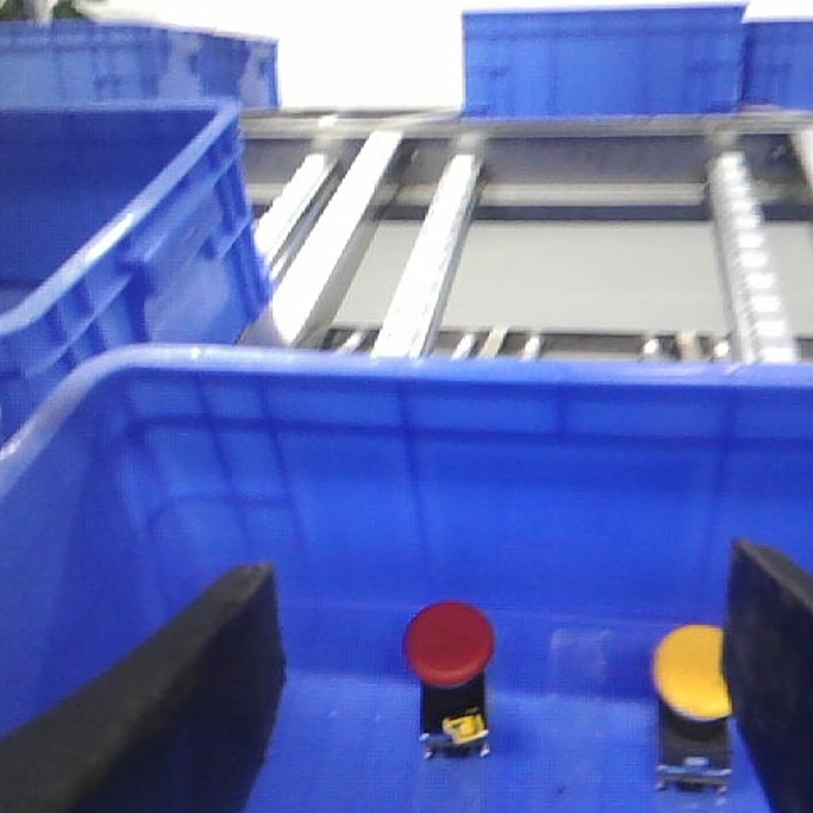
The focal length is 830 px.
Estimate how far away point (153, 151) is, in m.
0.67
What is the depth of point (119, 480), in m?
0.39
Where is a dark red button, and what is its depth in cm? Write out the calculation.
Position in the image: (449, 636)
Edge pixels: (405, 644), (493, 644)
Size in the image = 493 − 405 = 88 px
Physical size ≈ 3.7 cm
Depth = focal length × physical size / size in the image = 830 × 3.7 / 88 = 34.9 cm
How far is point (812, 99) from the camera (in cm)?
159.4
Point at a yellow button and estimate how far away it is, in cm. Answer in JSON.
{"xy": [686, 664], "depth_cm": 33.4}
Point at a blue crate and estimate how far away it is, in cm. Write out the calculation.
Position in the image: (634, 60)
Edge pixels: (466, 64), (741, 56)
Size in the image = √((741 − 466)² + (64 − 56)²) = 275 px
Physical size ≈ 41.9 cm
Depth = focal length × physical size / size in the image = 830 × 41.9 / 275 = 126.5 cm
